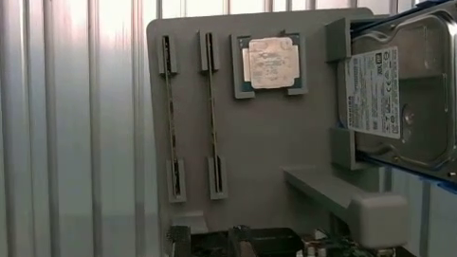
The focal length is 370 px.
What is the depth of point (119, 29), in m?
0.337
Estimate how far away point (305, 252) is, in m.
0.283
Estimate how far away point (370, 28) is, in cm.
28.0
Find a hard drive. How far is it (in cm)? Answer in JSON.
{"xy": [413, 94], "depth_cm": 23.0}
